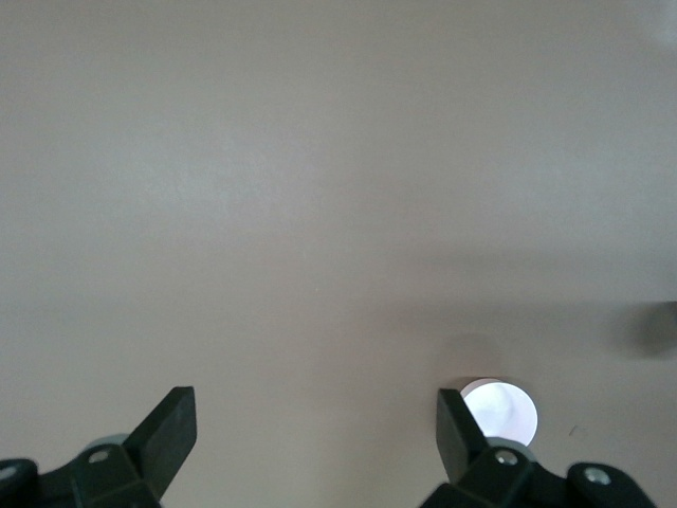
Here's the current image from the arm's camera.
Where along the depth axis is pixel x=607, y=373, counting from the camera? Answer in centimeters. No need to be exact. Around 62 cm.
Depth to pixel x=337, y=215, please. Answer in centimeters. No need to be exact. Around 60 cm.
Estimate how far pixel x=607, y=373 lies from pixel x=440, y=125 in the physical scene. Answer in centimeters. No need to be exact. Around 45 cm.
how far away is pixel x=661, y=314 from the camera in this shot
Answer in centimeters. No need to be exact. Around 61 cm.
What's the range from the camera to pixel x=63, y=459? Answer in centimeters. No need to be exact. Around 65 cm.
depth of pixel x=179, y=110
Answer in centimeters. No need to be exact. Around 59 cm.
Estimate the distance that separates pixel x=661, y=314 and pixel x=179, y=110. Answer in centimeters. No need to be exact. Around 78 cm.
